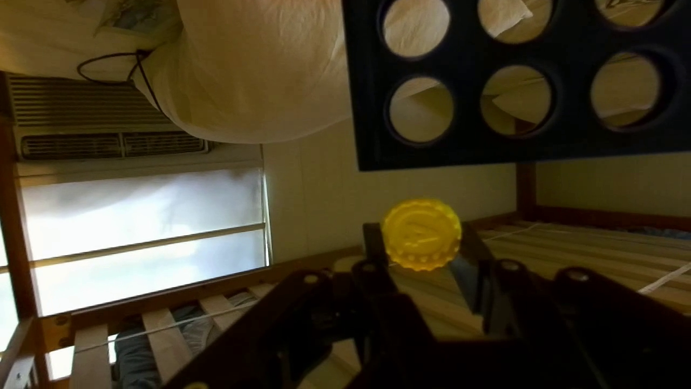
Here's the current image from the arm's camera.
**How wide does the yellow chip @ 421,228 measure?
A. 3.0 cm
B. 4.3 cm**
A

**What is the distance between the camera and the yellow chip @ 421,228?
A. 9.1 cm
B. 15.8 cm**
B

